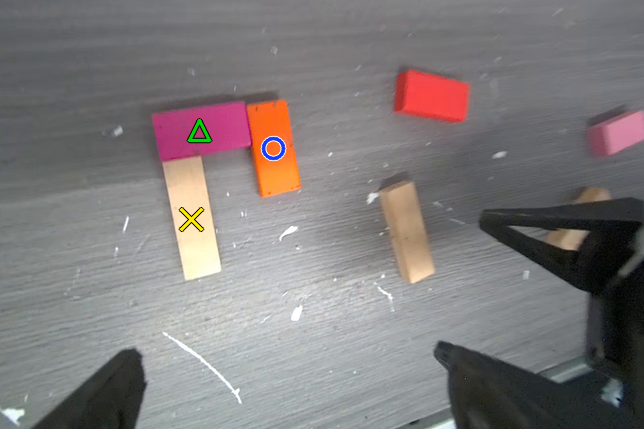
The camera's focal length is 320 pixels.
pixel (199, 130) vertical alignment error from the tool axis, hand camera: up: 26 mm
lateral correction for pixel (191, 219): left
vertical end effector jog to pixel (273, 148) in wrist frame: up: 12 mm
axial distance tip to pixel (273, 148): 144 mm
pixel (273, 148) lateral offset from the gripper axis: left: 9 mm
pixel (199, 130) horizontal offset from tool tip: left: 56 mm
